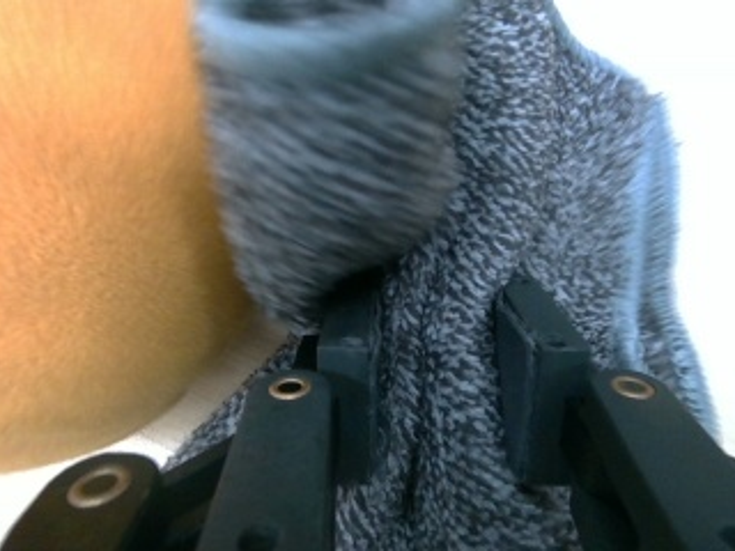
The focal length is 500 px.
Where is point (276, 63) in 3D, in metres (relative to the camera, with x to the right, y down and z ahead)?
(-0.012, -0.029, 0.067)

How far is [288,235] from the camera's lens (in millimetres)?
82

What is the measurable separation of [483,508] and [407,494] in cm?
1.3

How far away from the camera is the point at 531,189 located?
9.0 centimetres

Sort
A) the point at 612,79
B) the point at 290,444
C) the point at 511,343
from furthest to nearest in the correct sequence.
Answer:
the point at 612,79 → the point at 511,343 → the point at 290,444

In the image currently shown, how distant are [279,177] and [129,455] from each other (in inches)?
1.66

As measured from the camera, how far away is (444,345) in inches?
3.37

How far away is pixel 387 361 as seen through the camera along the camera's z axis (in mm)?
86

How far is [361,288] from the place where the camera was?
0.089 metres

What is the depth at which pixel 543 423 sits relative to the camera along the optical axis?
7.3 cm

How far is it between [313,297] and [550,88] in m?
0.059

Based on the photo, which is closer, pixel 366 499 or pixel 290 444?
pixel 290 444

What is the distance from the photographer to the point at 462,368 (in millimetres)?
84

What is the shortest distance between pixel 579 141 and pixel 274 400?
0.092 meters

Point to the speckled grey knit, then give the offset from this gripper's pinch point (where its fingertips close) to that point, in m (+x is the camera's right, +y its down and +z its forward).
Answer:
[442,334], offset (0.000, 0.004, -0.026)

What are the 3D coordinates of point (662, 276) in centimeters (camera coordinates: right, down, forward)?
(6.7, 0.0, 11.0)

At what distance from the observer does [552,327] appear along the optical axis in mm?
76
